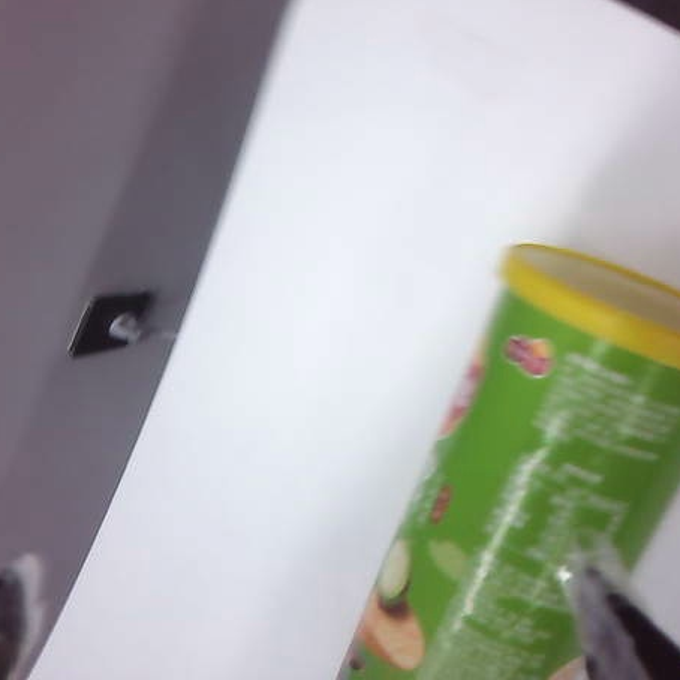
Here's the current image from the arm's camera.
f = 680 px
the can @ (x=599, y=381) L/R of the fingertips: right
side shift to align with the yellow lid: 69 mm right
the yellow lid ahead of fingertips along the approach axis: 80 mm
